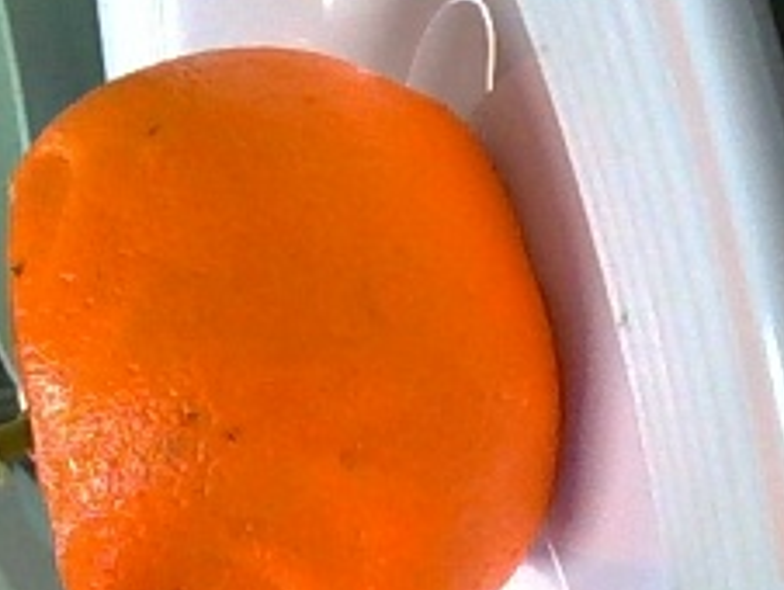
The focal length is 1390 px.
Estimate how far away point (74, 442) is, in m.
0.136
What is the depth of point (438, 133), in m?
0.153
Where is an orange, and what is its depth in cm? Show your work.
Pixel: (289, 355)
Edges: (29, 404), (542, 316)
Apparent span = sqrt((542 - 29)^2 + (404 - 316)^2) = 520 px
True span: about 5.4 cm
Depth = focal length * true span / apparent span = 1390 * 5.4 / 520 = 14.4 cm
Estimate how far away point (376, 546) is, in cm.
14.2
